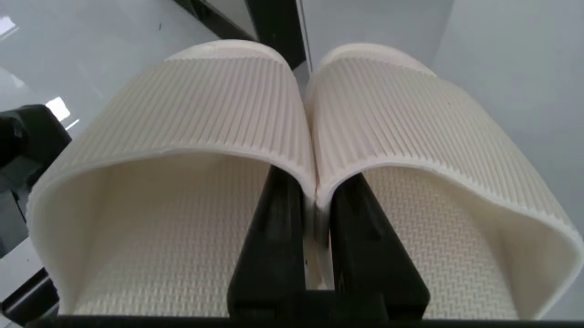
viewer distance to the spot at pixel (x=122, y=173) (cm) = 14.6
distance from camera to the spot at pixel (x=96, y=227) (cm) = 13.9
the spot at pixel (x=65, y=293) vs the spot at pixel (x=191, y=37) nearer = spot at pixel (x=65, y=293)
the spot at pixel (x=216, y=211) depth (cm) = 15.0
